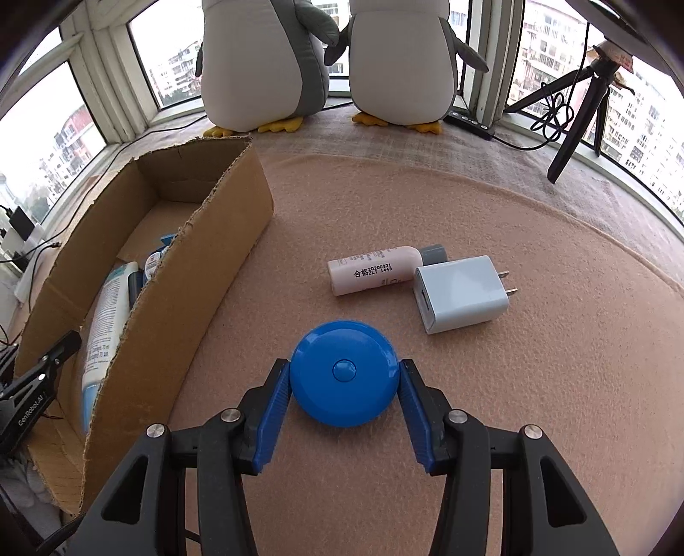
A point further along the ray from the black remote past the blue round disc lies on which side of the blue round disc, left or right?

left

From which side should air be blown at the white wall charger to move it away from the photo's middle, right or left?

left

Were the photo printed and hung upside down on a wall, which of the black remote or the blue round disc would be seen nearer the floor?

the black remote

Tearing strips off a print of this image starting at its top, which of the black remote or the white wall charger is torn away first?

the black remote

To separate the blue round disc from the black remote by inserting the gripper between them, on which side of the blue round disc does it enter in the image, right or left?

right

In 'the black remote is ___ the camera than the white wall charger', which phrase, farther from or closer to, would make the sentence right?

farther from

